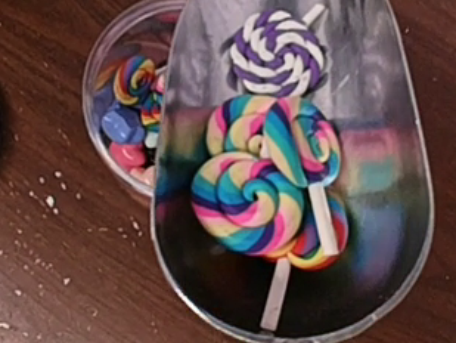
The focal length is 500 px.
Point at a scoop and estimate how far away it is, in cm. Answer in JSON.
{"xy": [331, 305], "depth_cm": 9.6}
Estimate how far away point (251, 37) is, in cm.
13.5
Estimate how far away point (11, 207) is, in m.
0.243
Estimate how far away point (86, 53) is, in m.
0.277
